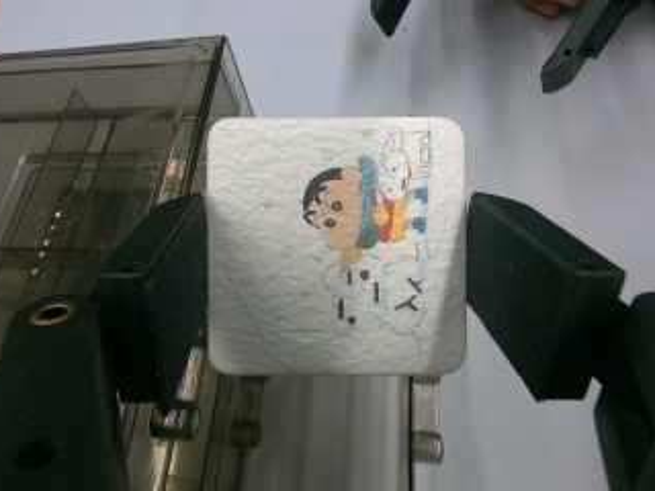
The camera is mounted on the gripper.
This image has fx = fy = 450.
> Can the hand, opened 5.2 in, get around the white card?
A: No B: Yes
B
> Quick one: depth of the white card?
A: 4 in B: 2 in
A
